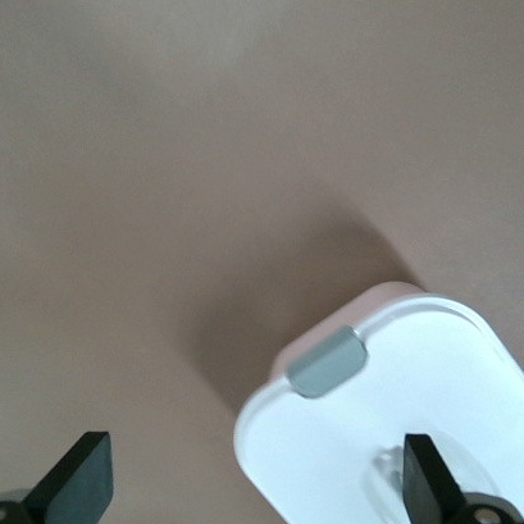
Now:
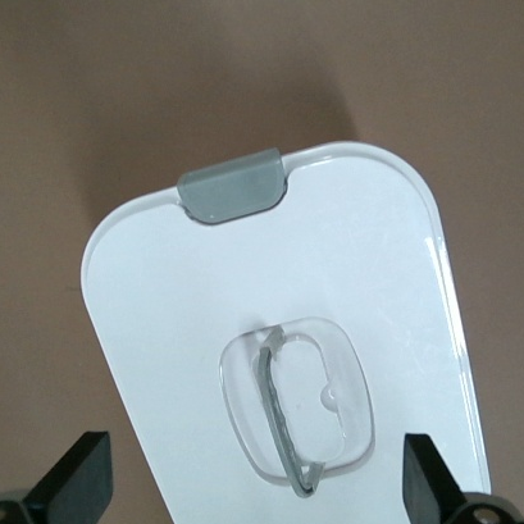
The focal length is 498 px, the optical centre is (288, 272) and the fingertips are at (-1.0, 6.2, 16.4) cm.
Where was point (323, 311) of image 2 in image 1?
[427, 425]
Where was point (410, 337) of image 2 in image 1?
[500, 421]
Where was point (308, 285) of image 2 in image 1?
[408, 411]
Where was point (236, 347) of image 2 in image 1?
[371, 471]
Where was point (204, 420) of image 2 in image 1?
out of view
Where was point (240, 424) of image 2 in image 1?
out of view
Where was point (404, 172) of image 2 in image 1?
[452, 309]
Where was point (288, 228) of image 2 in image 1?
[379, 379]
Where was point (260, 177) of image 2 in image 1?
[346, 353]
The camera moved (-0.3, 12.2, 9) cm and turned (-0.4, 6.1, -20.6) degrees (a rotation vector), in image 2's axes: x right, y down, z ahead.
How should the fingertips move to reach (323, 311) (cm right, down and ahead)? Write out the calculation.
Same point in image 1: (427, 425)
Lens distortion: small
Corrected for the turn = (427, 425) rotated by (0.4, -6.1, 20.6) degrees = (312, 448)
Parallax in y = 448 − 311 = 137 px
Pixels from centre = 448 − 272 = 176 px
Depth = (focal length × move down − pixels from centre × move ahead) ÷ parallax = (498 × 12.2 − 176 × 9) ÷ 137 = (6075.6 − 1584) ÷ 137 = 4491.6 ÷ 137 = 32.8 cm
Right of the camera = (x − centre x) × depth ÷ focal length = (323 − 288) × 32.8 ÷ 498 = 2.3 cm
Down from the camera = (y − centre y) × depth ÷ focal length = (311 − 272) × 32.8 ÷ 498 = 2.6 cm
Offset = (right, down, depth) − fingertips = (2.3, 2.6, 32.8) − (-1.0, 6.2, 16.4) = (3.3, -3.6, 16.4) cm
Is that point where the fingertips would close? no
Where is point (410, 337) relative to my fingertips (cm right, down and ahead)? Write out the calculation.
Same point in image 1: (500, 421)
Lens distortion: small
Corrected for the turn = (500, 421) rotated by (0.4, -6.1, 20.6) degrees = (379, 466)
Parallax in y = 466 − 337 = 129 px
Pixels from centre = 466 − 272 = 194 px
Depth = (focal length × move down − pixels from centre × move ahead) ÷ parallax = (498 × 12.2 − 194 × 9) ÷ 129 = (6075.6 − 1746) ÷ 129 = 4329.6 ÷ 129 = 33.6 cm
Right of the camera = (x − centre x) × depth ÷ focal length = (410 − 288) × 33.6 ÷ 498 = 8.2 cm
Down from the camera = (y − centre y) × depth ÷ focal length = (337 − 272) × 33.6 ÷ 498 = 4.4 cm
Offset = (right, down, depth) − fingertips = (8.2, 4.4, 33.6) − (-1.0, 6.2, 16.4) = (9.2, -1.8, 17.2) cm
Is that point where the fingertips would close? no
